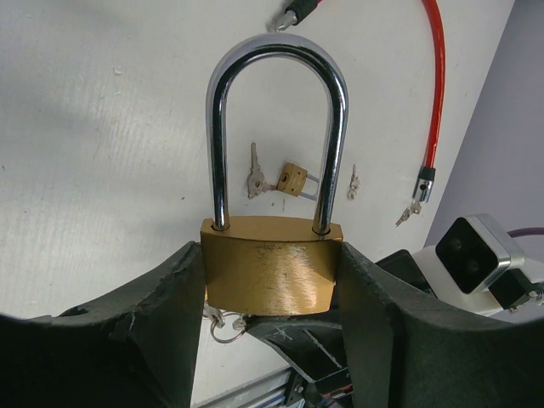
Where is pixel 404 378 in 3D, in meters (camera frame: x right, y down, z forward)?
(0.027, 0.034, 0.066)

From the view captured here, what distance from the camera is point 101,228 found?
0.746 ft

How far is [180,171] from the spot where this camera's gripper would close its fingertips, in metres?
0.14

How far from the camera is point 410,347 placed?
0.06 metres

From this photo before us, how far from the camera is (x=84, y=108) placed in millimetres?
197

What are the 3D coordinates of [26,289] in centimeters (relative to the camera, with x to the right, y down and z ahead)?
(-15.4, 5.1, 20.7)

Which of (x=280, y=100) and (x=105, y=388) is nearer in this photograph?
(x=105, y=388)

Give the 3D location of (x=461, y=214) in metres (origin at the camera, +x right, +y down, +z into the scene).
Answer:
(0.401, 0.015, 0.702)

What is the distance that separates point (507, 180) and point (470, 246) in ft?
1.82

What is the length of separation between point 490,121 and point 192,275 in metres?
0.76

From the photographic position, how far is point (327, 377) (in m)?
0.22

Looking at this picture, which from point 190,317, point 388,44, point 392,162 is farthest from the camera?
point 392,162

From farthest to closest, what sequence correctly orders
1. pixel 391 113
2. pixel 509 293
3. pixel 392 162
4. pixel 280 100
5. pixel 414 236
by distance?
pixel 414 236 > pixel 392 162 > pixel 391 113 > pixel 280 100 > pixel 509 293

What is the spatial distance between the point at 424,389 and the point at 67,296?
0.24 meters

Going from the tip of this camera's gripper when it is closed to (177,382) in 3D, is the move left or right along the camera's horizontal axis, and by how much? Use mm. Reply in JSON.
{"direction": "left", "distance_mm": 28}

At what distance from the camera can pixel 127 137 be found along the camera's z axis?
0.22 metres

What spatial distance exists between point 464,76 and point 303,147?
41.8cm

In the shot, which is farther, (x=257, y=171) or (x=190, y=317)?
(x=257, y=171)

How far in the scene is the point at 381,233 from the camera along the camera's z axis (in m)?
0.54

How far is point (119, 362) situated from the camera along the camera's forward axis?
62 millimetres

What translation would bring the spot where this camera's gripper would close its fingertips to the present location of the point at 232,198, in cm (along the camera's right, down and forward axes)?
(-3.6, -2.6, 15.1)

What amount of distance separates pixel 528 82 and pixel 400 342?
0.79 metres

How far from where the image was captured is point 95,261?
232mm

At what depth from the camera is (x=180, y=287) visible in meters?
0.10

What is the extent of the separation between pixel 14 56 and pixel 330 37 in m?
0.26

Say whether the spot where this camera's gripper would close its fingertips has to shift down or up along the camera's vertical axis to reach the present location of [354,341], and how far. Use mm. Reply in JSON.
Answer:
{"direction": "down", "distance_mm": 25}

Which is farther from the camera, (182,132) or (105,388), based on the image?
(182,132)
